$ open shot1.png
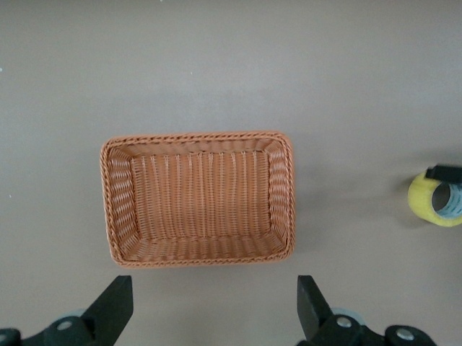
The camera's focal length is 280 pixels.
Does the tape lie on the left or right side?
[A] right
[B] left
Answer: A
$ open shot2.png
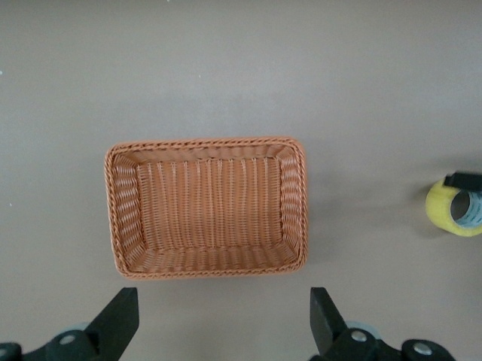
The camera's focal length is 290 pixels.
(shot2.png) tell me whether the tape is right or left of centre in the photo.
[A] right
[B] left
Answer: A
